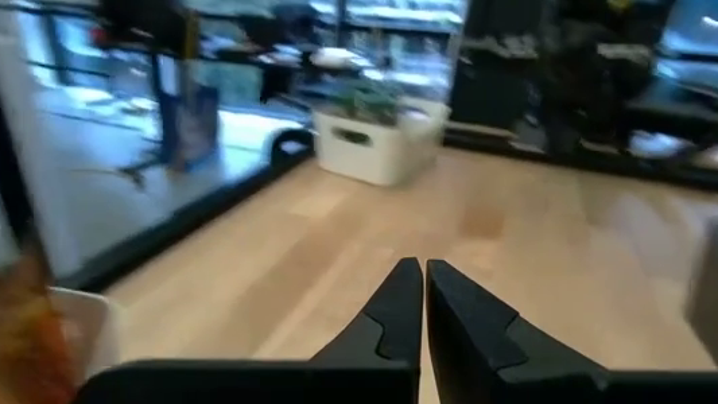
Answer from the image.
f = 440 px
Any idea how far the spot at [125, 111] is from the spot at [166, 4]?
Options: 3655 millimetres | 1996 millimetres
1996 millimetres

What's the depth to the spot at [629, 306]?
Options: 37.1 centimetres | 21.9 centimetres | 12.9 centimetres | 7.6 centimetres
37.1 centimetres

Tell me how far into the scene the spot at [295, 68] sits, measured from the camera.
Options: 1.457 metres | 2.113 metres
2.113 metres

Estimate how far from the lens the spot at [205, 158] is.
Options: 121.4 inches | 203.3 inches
121.4 inches

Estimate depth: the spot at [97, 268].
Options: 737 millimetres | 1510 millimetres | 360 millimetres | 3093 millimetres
360 millimetres

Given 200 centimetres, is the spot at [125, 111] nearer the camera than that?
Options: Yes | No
No

